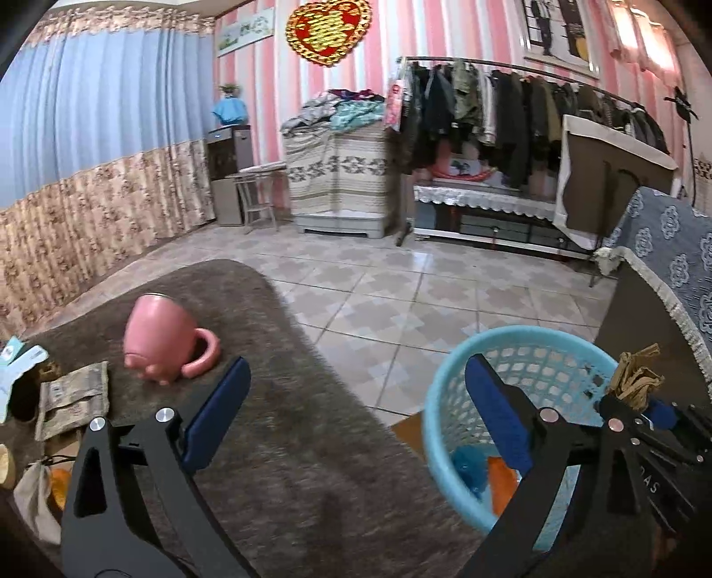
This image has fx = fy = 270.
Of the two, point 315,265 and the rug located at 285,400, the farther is point 315,265.
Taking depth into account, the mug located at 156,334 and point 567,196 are 1.77 meters apart.
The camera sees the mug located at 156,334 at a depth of 0.20 meters.
